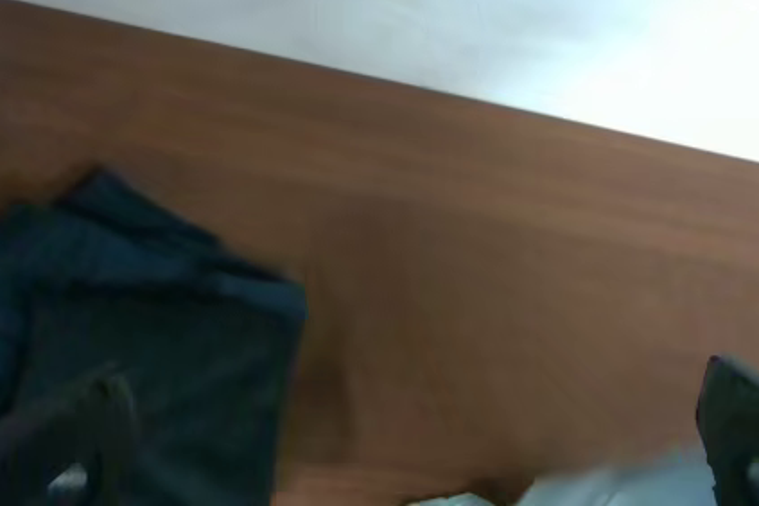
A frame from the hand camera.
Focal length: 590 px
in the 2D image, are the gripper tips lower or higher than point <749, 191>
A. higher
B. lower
B
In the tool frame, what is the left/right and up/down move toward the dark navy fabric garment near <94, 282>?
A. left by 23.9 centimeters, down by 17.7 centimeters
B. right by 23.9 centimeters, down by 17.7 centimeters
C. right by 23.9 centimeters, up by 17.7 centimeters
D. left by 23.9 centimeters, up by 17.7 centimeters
A
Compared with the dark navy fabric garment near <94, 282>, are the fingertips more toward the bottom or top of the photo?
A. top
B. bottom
B
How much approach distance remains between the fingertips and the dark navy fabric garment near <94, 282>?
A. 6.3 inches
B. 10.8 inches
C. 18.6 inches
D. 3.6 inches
B
